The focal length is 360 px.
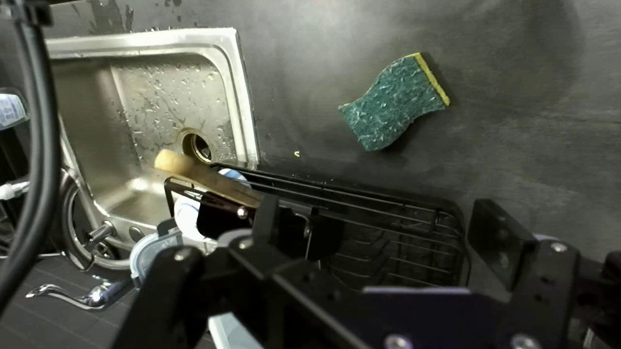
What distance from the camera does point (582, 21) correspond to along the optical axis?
1.056 feet

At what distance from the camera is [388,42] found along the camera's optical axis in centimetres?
40.4

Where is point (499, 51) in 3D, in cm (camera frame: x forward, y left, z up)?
(36.0, -19.1, 12.5)

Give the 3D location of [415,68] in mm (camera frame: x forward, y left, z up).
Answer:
(377, -110, 113)

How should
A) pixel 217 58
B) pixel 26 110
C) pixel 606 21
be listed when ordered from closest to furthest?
pixel 606 21
pixel 217 58
pixel 26 110

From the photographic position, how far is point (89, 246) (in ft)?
2.705

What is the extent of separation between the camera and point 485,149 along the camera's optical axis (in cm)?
40.4

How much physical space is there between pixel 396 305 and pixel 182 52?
1.825 ft

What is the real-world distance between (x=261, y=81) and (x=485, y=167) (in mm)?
313

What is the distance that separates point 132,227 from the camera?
825mm

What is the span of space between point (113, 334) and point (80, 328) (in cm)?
8.4

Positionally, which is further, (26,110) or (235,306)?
(26,110)

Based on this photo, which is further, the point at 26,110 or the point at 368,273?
the point at 26,110

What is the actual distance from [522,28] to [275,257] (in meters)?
0.361

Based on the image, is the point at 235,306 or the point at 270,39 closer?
the point at 235,306

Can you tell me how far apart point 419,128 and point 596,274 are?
1.083 ft

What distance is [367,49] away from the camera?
0.418m

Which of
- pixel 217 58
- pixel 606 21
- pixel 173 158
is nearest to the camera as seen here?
pixel 173 158

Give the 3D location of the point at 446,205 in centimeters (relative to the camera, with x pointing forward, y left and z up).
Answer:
(43.4, -16.5, -3.7)

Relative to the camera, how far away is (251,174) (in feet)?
1.689

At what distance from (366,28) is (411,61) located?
7.3 cm

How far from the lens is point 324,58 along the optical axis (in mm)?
446

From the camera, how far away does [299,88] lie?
0.481 m
